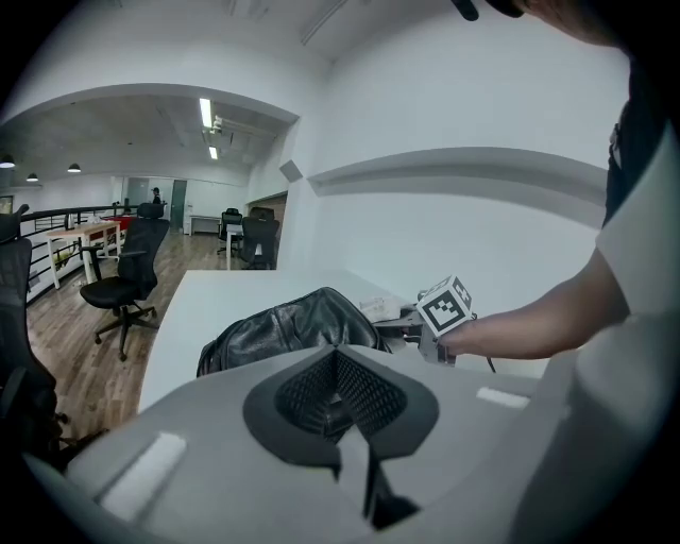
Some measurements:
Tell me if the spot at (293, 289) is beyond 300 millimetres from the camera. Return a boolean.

true

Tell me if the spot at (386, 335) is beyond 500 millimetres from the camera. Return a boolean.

false

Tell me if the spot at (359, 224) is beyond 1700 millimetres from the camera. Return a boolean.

false

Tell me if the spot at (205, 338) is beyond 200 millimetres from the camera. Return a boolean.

true

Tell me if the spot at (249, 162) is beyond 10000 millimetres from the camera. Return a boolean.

false

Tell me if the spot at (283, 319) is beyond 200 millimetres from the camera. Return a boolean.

true

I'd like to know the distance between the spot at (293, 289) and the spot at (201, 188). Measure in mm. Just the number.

6034

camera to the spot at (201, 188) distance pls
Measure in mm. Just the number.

4031

